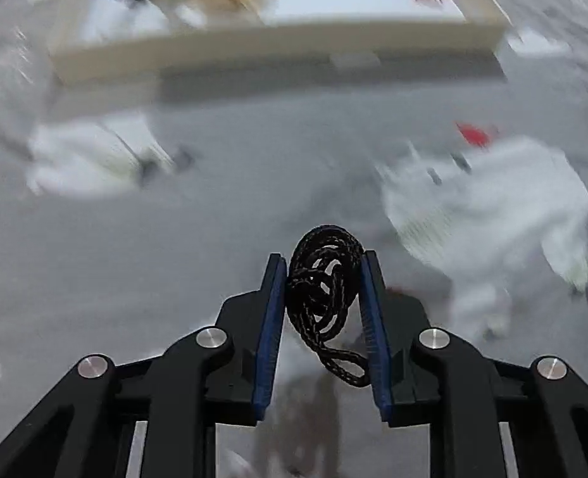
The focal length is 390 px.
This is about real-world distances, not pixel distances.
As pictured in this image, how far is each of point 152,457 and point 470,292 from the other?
0.568 feet

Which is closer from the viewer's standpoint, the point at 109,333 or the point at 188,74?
the point at 109,333

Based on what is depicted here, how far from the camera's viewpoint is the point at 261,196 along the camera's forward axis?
0.199m

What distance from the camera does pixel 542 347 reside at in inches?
6.80

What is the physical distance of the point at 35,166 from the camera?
0.648ft

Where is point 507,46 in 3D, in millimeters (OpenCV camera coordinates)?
(181, -156, 264)

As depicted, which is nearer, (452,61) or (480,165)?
(480,165)

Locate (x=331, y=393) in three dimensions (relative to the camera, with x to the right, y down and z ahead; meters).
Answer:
(0.016, 0.069, 0.165)

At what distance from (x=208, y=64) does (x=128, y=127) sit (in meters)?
0.068

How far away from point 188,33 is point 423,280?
19.2 cm

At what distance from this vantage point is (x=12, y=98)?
0.216 m

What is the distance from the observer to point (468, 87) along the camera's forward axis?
23.9cm

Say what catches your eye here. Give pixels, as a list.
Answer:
- black braided cord [324,279]

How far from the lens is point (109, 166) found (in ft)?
0.659

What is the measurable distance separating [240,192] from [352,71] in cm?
11.4

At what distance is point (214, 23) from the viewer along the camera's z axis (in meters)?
0.249

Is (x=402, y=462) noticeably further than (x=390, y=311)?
Yes

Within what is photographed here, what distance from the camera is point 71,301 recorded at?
172 mm
